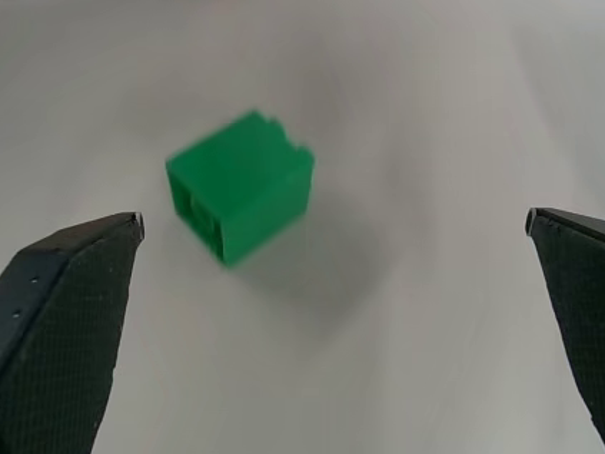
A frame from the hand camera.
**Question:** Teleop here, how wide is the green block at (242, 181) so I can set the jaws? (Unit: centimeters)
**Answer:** about 4.3 cm

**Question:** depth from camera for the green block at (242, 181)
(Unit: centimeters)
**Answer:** about 17.0 cm

